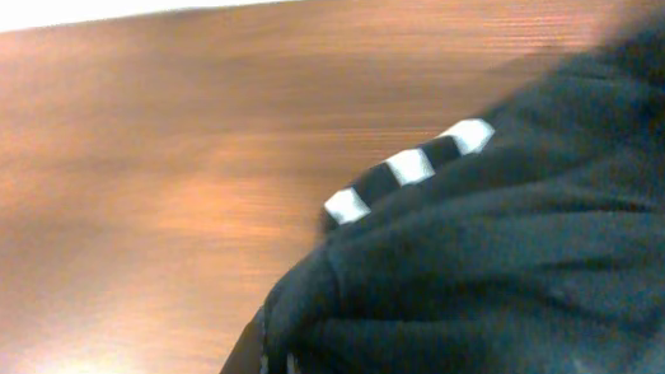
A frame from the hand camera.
For the fingers to line up with the dark garment located at (x=481, y=307), the hand should shift 3.9 inches to the right.
Along the tool axis, the dark garment located at (x=481, y=307) sits beyond the tool tip by 3.4 inches.
